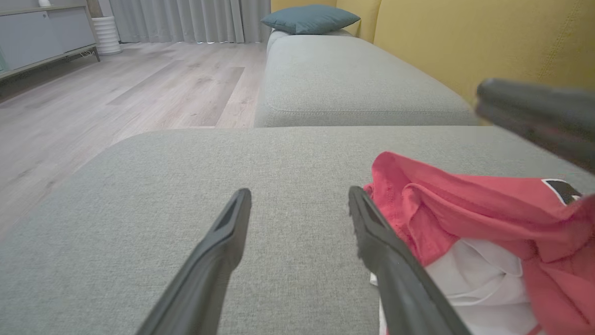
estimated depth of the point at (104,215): 246 millimetres
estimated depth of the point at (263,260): 198 millimetres
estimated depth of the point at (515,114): 91 millimetres
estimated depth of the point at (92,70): 2151 millimetres
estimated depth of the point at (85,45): 2261 millimetres
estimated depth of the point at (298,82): 669 millimetres
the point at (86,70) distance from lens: 2175 millimetres
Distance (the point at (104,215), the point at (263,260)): 178 millimetres
